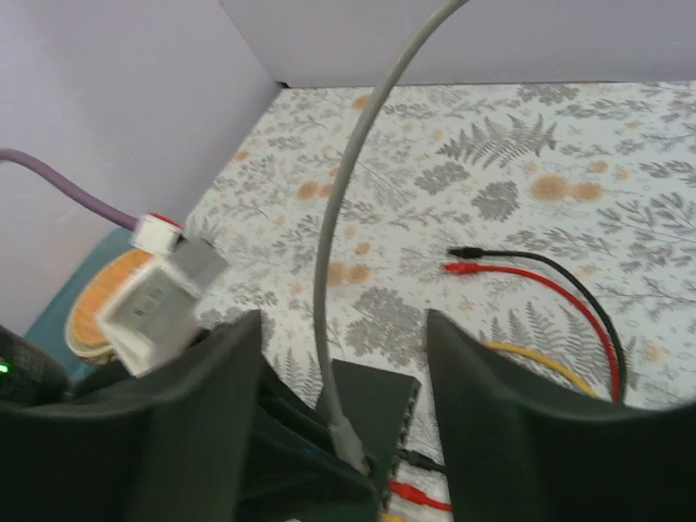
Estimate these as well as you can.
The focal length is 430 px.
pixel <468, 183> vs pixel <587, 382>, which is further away Pixel <468, 183>
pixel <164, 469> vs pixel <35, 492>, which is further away Pixel <164, 469>
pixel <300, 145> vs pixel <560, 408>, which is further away Pixel <300, 145>
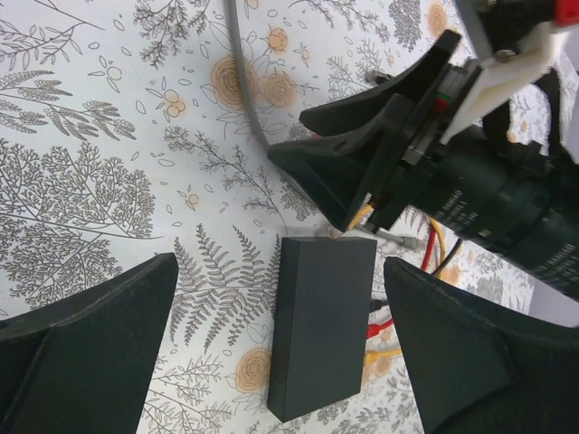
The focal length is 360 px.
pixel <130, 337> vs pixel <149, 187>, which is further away Pixel <149, 187>
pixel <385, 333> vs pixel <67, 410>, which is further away Pixel <385, 333>
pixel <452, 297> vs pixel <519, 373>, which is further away Pixel <452, 297>
